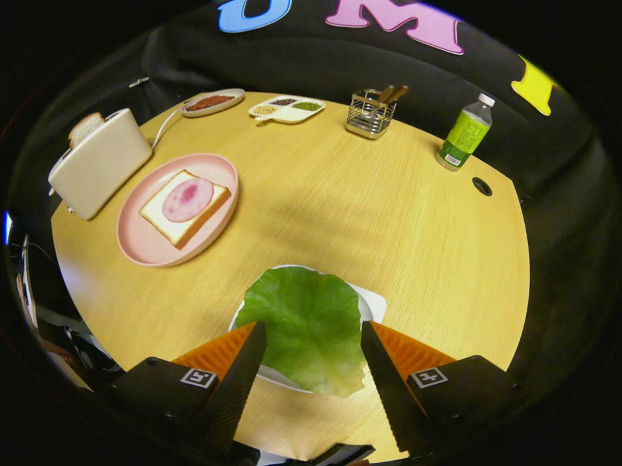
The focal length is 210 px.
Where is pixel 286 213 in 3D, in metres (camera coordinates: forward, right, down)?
(0.276, -0.033, -0.029)

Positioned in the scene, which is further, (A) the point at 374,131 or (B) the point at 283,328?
(A) the point at 374,131

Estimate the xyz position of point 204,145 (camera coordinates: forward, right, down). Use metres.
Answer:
(0.370, -0.224, -0.211)

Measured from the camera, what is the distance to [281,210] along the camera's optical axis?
280mm

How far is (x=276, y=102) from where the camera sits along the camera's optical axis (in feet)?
1.492

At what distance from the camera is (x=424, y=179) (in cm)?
32.3

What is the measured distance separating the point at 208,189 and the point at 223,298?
0.519 ft

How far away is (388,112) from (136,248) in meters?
0.493

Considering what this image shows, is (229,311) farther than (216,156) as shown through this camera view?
No

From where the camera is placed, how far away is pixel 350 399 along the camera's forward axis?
0.481 ft

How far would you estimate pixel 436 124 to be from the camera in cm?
44.4

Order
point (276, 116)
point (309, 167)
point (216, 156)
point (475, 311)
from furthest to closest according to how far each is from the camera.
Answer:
point (276, 116)
point (309, 167)
point (216, 156)
point (475, 311)

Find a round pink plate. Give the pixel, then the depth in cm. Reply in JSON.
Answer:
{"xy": [148, 250], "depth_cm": 22.4}

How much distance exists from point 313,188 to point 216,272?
188mm

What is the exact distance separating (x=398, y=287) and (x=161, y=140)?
0.640m

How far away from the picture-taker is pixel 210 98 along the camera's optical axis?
483mm

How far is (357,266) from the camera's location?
0.770 ft

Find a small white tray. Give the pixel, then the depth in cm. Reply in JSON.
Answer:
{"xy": [374, 303], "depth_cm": 20.2}

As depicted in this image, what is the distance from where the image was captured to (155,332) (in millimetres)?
178

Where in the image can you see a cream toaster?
(99, 165)
